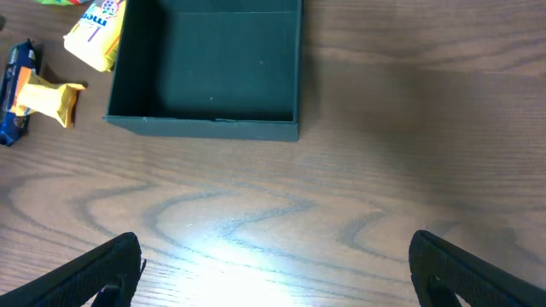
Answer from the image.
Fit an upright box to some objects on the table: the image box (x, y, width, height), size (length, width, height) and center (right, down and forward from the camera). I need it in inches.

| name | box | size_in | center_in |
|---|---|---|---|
| yellow candy wrapper | [16, 67, 69, 61] | [2.8, 2.2, 1.5] | [-11.5, -2.8, 14.0] |

